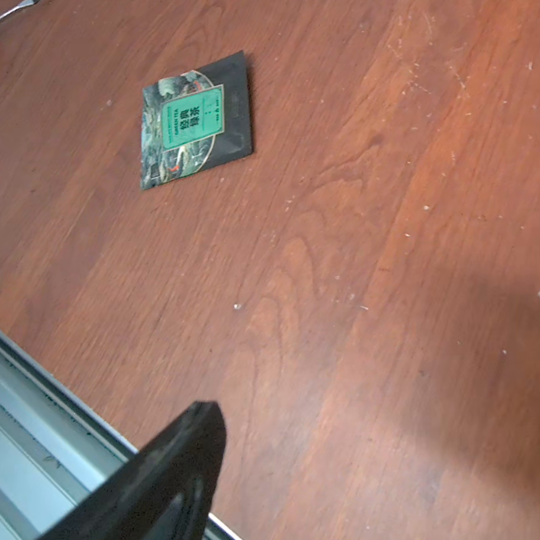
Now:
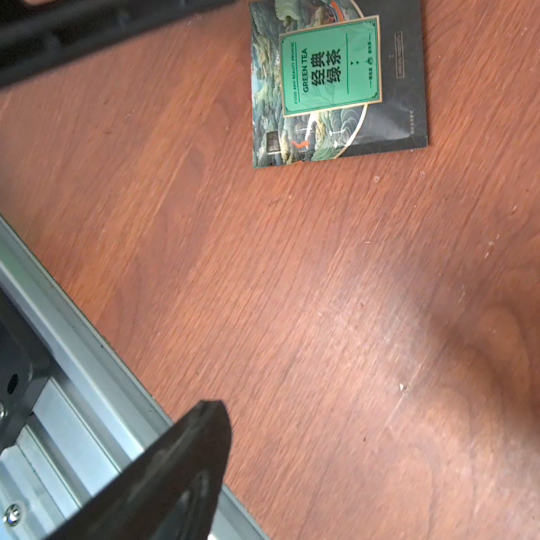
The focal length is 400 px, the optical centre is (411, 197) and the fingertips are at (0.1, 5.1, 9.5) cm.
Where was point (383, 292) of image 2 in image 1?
[224, 249]
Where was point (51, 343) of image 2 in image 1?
out of view
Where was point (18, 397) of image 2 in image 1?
out of view
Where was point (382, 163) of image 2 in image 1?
[226, 169]
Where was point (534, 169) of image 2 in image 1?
[312, 154]
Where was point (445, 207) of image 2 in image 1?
[263, 187]
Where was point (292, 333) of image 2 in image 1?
[163, 293]
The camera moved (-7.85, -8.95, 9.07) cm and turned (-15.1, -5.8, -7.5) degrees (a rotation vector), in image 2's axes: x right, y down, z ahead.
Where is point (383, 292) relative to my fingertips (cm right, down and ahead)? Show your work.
Match in image 1: (224, 249)
Lens distortion: small
Without the rotation = (224, 249) rotated by (15.1, 5.8, 7.5) degrees = (272, 122)
Parallax in y = 122 - 292 = -170 px
Pixels from centre = 122 - 197 = -75 px
Depth = (focal length · move down - pixels from centre · move ahead) / parallax = (400 · (-8.95) - (-75) · 9.07) / (-170) = (-3580 - (-680.25)) / (-170) = -2899.75 / (-170) = 17.1 cm
Right of the camera ≈ -1.2 cm
Down from the camera ≈ 3.8 cm
Offset = (right, down, depth) - fingertips = (-1.2, 3.8, 17.1) - (0.1, 5.1, 9.5) = (-1.3, -1.3, 7.6) cm
Would the fingertips close on that exact spot? no
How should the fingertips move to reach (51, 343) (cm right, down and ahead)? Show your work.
Match in image 1: out of view, so can't triangulate
Estimated depth ≈ 22.0 cm
Right of the camera ≈ -19.8 cm
Down from the camera ≈ 7.5 cm
Offset = (right, down, depth) - fingertips = (-19.8, 7.5, 22.0) - (0.1, 5.1, 9.5) = (-19.9, 2.4, 12.5) cm
Would the fingertips close on that exact spot? no
